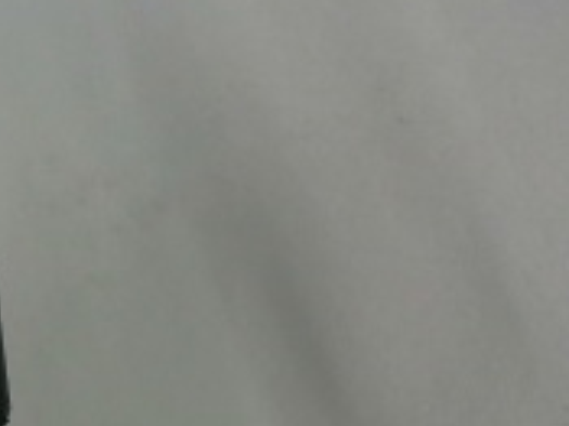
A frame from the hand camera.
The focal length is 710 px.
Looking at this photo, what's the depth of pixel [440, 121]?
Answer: 158 millimetres
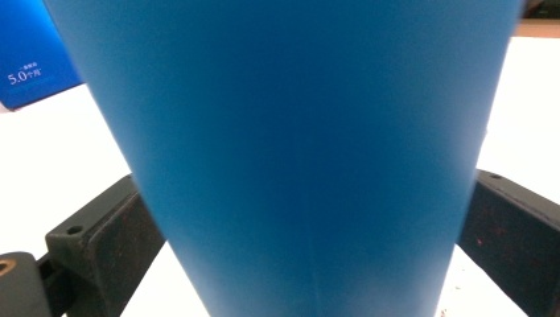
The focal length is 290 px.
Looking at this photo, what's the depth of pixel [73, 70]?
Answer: 379 millimetres
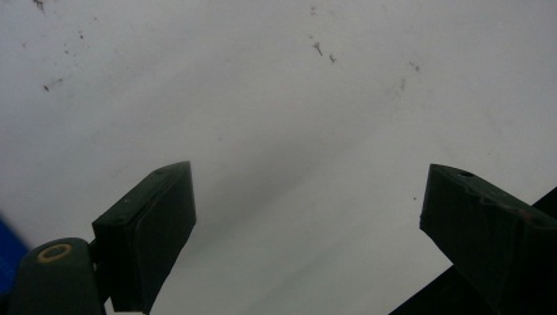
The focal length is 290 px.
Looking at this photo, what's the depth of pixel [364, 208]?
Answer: 173 millimetres
